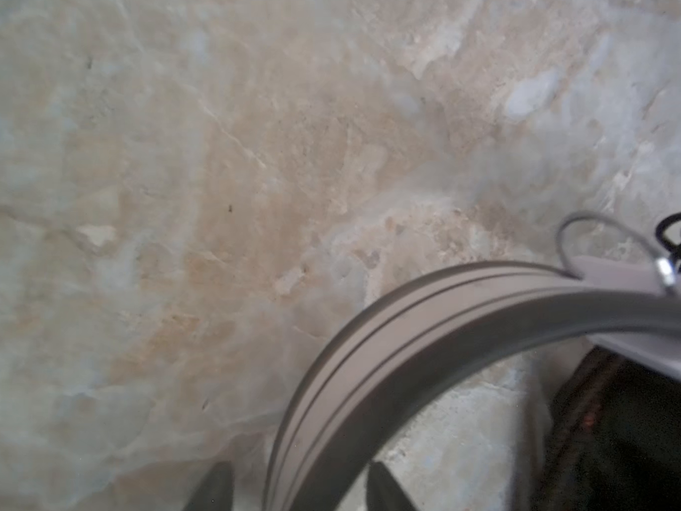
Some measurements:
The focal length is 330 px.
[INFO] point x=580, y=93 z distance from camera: 17.3 cm
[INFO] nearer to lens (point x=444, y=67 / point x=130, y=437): point x=130, y=437
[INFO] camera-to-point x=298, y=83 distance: 11.0 cm
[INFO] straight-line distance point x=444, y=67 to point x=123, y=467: 16.4 cm
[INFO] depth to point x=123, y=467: 8.1 cm
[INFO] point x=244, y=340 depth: 9.8 cm
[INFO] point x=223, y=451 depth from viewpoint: 9.3 cm
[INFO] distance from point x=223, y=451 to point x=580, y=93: 20.4 cm
